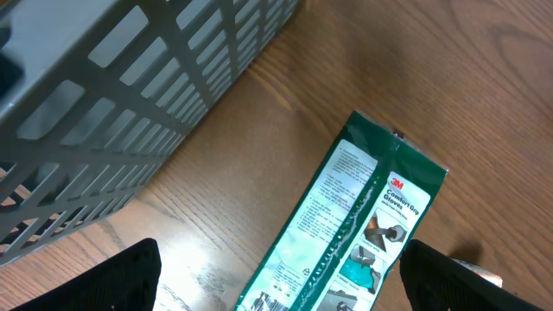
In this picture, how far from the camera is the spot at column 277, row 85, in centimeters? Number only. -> 34.8
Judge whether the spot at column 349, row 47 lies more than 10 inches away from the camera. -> yes
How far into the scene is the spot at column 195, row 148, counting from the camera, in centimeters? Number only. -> 33.5
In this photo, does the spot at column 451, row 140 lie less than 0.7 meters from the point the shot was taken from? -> yes
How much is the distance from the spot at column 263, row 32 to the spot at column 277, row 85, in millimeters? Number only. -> 99
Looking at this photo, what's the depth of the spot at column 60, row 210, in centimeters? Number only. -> 17.1
